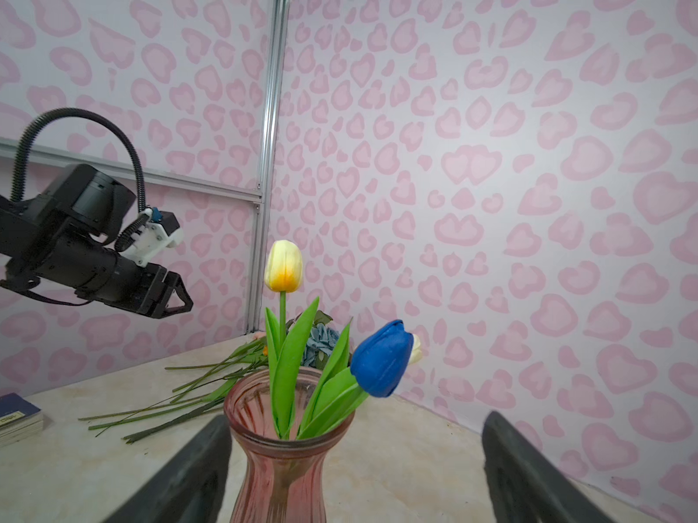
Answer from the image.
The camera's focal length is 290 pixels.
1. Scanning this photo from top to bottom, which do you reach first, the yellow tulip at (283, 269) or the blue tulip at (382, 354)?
the yellow tulip
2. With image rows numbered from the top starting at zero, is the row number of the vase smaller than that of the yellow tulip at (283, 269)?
no
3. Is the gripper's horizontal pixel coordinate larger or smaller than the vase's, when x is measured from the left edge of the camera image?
larger
